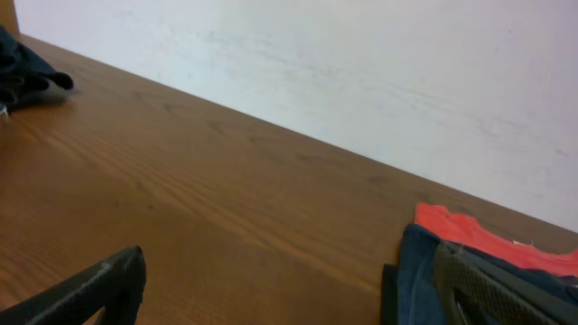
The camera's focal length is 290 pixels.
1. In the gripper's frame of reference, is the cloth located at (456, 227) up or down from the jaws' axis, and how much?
19.0 cm down
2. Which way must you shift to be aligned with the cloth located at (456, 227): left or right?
right
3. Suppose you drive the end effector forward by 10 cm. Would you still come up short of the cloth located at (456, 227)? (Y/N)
Y
